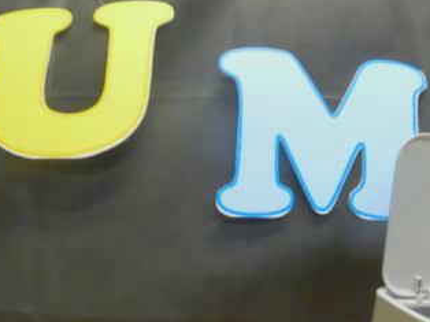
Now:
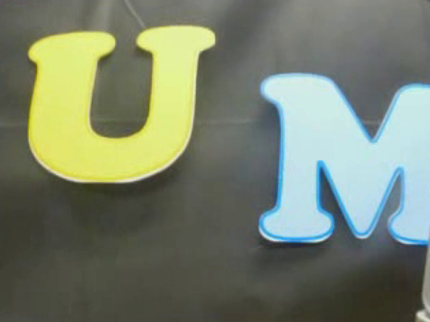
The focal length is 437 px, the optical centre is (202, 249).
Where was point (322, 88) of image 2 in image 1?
[282, 62]
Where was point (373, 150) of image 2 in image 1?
[333, 124]
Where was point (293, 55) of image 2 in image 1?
[254, 30]
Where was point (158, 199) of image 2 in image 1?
[114, 176]
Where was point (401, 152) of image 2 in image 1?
[363, 127]
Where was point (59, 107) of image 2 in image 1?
[14, 83]
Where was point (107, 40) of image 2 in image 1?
[64, 16]
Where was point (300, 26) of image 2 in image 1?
[262, 2]
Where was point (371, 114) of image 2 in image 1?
[333, 88]
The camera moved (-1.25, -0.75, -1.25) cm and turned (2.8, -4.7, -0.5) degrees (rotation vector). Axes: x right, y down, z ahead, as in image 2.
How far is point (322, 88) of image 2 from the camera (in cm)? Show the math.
In image 1: (282, 62)
Lens distortion: too large to triangulate
Depth ≈ 64.7 cm
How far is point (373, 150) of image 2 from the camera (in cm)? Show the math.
In image 1: (333, 124)
Lens distortion: too large to triangulate
Depth ≈ 64.3 cm
